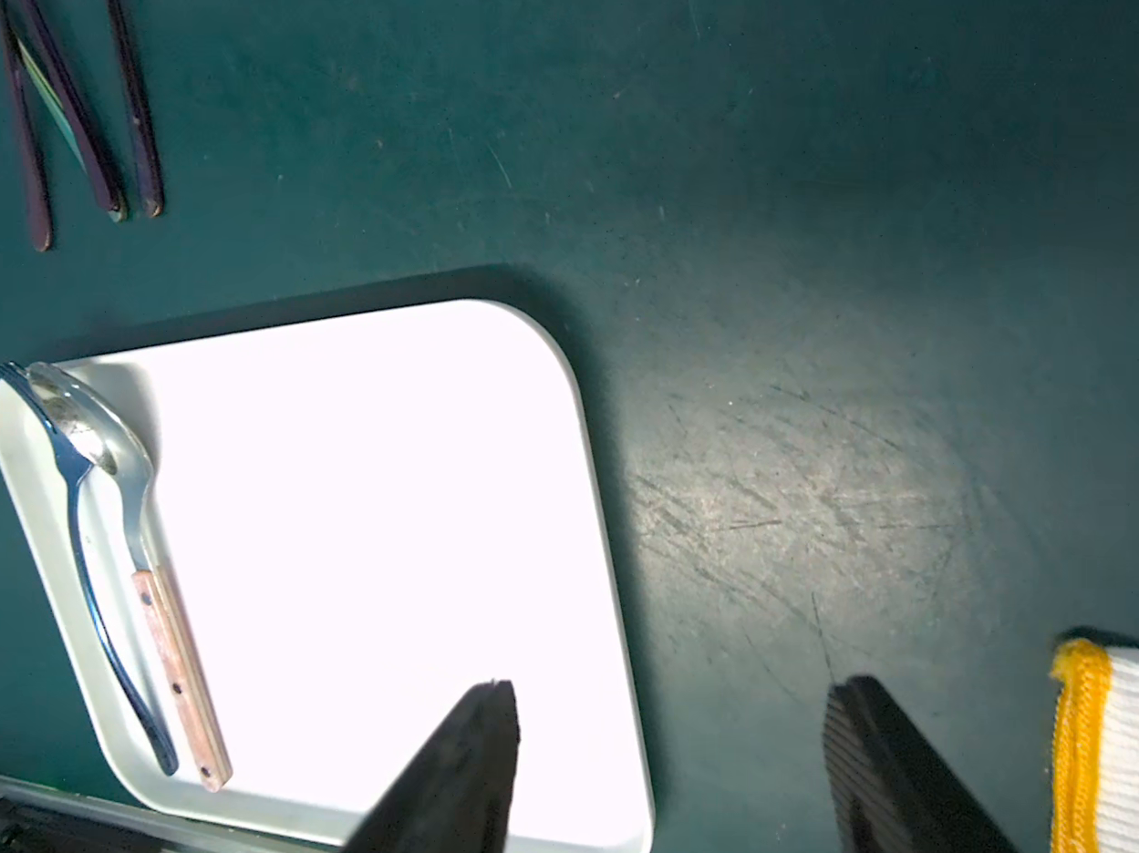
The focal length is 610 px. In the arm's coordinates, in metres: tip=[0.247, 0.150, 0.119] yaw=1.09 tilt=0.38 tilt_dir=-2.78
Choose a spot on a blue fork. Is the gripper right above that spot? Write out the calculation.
Blue fork: at (72, 465)
Where the gripper would land: (771, 487)
Error right in the image: about -0.327 m
Error up in the image: about -0.024 m, ignoring height (the point only appears above the landing spot because of the viewpoint)
Image right, in the arm's axes = (cos(yaw), sin(yaw)) = (cos(1.09), sin(1.09)) = (0.462, 0.887)
Image up, in the arm's axes = (-sin(yaw), cos(yaw)) = (-0.887, 0.462)
Move = error right * image right + error up * image up = -0.327 * (0.462, 0.887) + (-0.024) * (-0.887, 0.462) = (-0.130, -0.301) m
Goal = tip + move = (0.247, 0.150) + (-0.130, -0.301) = (0.117, -0.151) m
Distance to move = sqrt((-0.130)^2 + (-0.301)^2) = 0.328 m
Lined up (within 0.02 m)? 0.328 >= 0.02, so no
